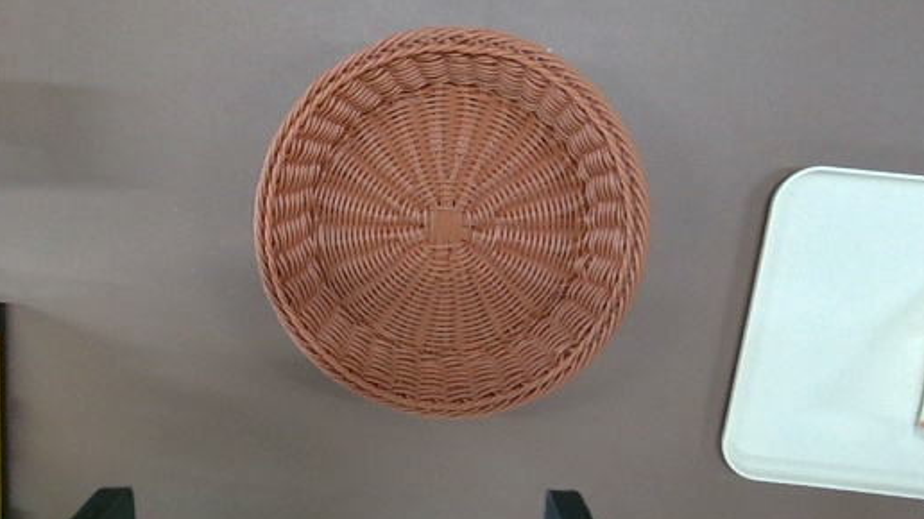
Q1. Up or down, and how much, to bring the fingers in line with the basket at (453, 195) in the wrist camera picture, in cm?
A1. up by 5.1

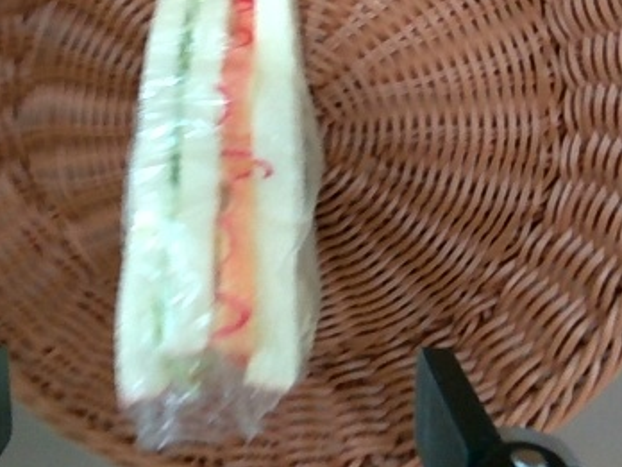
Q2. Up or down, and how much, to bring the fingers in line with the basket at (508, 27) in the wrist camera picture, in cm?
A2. up by 7.5

